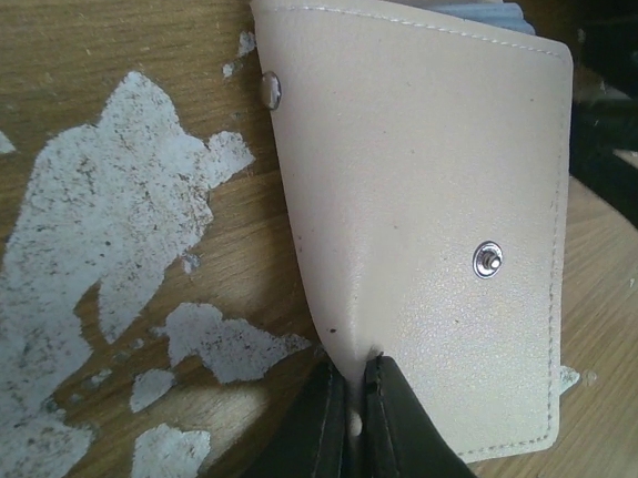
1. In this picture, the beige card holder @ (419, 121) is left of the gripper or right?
right
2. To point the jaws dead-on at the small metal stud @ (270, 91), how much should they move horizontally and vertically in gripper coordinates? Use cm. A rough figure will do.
left: 2 cm, then up: 6 cm
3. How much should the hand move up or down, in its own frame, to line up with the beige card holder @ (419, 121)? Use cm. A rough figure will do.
up: 5 cm
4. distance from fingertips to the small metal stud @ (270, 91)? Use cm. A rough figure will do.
6 cm
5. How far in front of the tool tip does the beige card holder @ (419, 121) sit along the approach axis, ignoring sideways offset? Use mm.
16 mm
